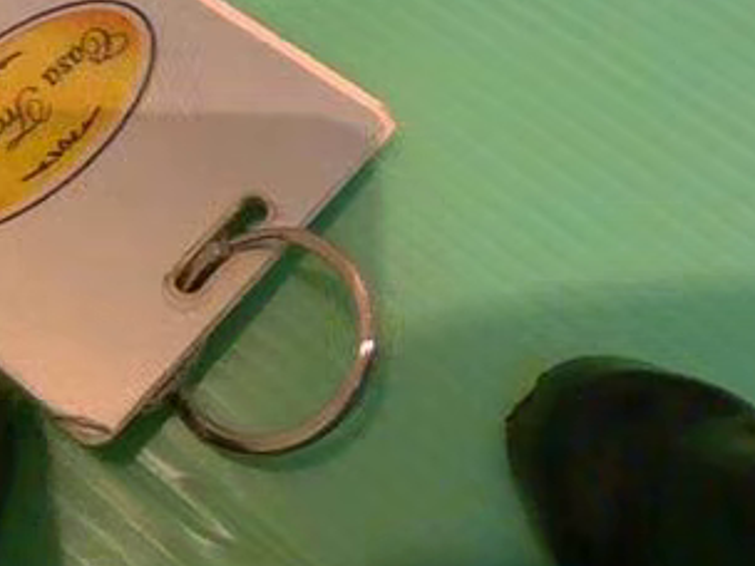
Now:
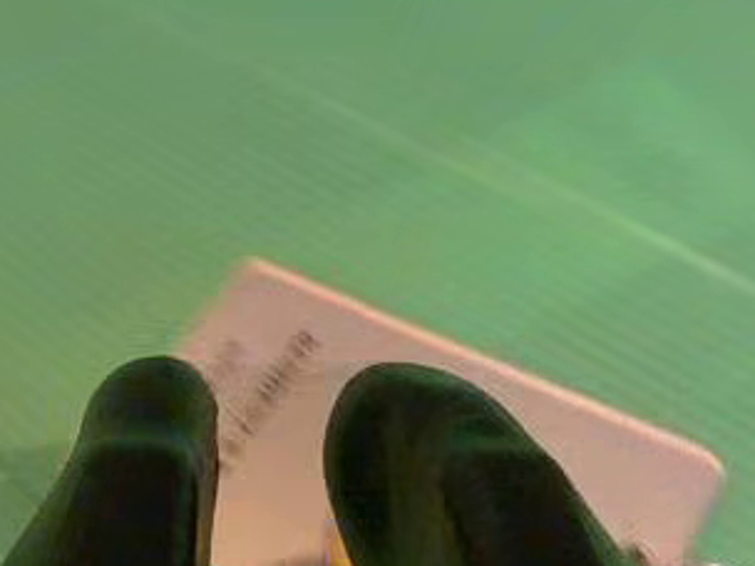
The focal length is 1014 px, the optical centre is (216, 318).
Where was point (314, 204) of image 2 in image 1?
out of view
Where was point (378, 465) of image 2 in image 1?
on the gripper
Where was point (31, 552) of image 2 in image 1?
on the gripper
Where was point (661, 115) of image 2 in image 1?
out of view
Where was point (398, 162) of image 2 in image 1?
out of view
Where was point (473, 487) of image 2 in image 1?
on the gripper
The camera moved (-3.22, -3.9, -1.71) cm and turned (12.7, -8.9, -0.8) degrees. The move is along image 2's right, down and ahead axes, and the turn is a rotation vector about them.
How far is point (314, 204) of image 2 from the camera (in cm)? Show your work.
Same point in image 1: out of view, so can't triangulate
Depth: about 17.4 cm
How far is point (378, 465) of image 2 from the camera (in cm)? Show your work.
Same point in image 1: it moves with the camera, so can't triangulate
Depth: about 9.5 cm
